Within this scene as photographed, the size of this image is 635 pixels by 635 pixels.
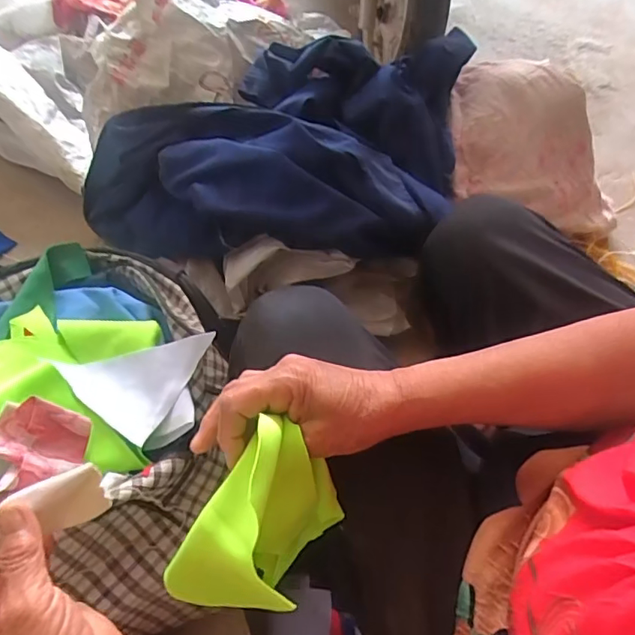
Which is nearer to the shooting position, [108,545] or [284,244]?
[108,545]

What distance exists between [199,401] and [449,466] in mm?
256

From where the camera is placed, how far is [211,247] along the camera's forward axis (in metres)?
0.78

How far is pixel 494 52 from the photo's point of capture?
126.1cm

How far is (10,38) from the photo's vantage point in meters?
1.03

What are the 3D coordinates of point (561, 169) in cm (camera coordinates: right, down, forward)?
(40.6, -24.7, 85.5)

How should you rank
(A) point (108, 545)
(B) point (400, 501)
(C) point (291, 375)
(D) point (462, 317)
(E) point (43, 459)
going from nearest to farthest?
(C) point (291, 375) → (B) point (400, 501) → (E) point (43, 459) → (A) point (108, 545) → (D) point (462, 317)

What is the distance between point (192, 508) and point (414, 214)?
0.46 metres

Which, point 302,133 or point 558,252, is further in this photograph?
point 302,133

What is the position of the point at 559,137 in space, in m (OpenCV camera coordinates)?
(0.400, -0.298, 0.848)

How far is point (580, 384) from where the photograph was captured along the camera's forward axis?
33.5cm

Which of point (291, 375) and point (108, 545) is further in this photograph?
point (108, 545)

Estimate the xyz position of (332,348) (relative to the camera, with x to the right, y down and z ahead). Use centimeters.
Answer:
(1.2, 2.5, 42.2)

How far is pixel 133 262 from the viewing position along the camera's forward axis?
61.3cm

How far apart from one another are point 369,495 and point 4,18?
1170 millimetres

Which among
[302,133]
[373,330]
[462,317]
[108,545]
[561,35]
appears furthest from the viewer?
[561,35]

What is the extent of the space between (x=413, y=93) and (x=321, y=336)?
52.8 cm

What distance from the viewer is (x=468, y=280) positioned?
0.52 m

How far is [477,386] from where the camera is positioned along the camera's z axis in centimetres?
33.9

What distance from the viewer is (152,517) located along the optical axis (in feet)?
1.66

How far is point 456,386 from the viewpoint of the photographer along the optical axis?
340 mm

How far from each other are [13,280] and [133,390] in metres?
0.21

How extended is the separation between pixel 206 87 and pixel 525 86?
0.51 m
